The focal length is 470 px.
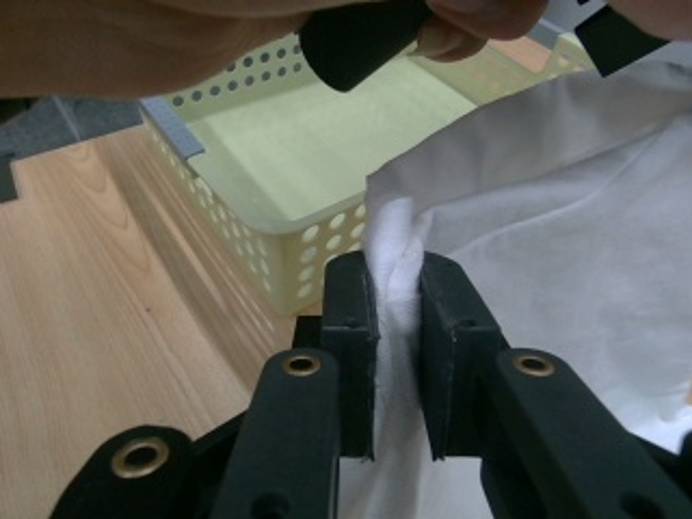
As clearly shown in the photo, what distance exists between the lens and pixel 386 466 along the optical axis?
83mm

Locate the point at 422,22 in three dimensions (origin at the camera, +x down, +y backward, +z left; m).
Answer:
(-0.057, -0.112, -0.018)

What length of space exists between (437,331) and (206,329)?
19.9cm

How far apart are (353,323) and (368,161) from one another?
0.29 meters

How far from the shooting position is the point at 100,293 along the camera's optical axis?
264 millimetres

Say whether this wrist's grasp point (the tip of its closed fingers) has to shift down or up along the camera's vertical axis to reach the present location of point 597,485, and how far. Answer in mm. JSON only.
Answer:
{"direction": "down", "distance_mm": 17}

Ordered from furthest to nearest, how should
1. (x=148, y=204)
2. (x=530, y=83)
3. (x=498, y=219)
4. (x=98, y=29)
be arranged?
(x=530, y=83) → (x=148, y=204) → (x=498, y=219) → (x=98, y=29)

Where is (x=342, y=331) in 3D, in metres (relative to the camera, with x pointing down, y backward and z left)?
(0.012, -0.075, 0.000)

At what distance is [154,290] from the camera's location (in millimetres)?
268

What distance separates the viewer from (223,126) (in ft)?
1.19

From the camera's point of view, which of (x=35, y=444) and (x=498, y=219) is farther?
(x=35, y=444)

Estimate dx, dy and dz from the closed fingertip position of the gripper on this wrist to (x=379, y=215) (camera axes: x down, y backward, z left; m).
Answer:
(-0.017, 0.004, 0.001)

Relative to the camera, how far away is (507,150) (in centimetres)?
12.7

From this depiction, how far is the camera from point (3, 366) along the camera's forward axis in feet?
0.76

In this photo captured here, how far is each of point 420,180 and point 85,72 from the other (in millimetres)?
74

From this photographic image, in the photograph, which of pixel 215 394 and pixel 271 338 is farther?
pixel 271 338

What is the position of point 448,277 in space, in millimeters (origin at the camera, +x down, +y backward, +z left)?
(4, -91, -20)

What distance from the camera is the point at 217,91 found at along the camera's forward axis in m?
0.36

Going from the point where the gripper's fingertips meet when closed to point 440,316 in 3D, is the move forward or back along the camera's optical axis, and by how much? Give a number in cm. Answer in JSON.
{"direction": "back", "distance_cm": 3.4}

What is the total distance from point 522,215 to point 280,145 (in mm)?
264

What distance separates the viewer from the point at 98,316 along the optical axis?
0.25 meters

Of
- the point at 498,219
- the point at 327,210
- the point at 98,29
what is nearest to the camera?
the point at 98,29

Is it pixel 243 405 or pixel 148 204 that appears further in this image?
pixel 148 204

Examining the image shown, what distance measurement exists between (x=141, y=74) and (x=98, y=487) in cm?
6.8

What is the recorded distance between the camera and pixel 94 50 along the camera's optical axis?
0.08 m

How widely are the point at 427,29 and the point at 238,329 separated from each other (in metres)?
0.19

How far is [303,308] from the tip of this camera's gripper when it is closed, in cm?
15.7
